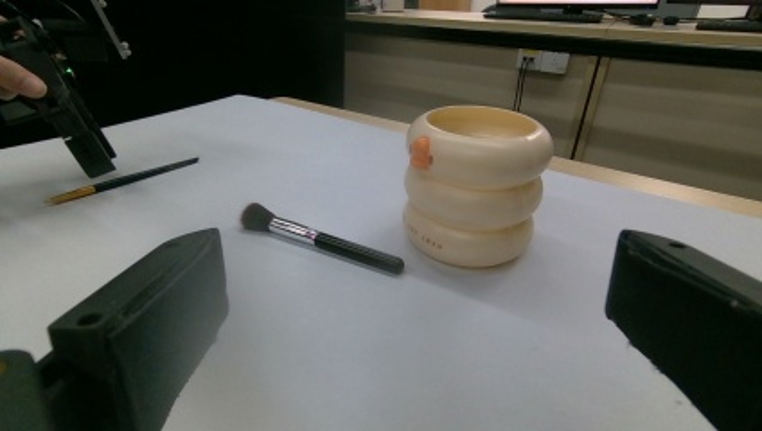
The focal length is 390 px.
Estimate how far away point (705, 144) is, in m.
1.222
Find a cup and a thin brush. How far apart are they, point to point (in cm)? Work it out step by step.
Cup: pixel (477, 184), depth ≈ 24.9 cm
Thin brush: pixel (121, 182), depth ≈ 39.8 cm
Offset in the image plane ≈ 32.8 cm
Depth offset = 39.8 - 24.9 = 14.9 cm
Distance = √(offset in the image plane² + depth offset²) = √(32.8² + 14.9²) = 36.0 cm
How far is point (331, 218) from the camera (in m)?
0.349
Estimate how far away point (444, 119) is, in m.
0.303
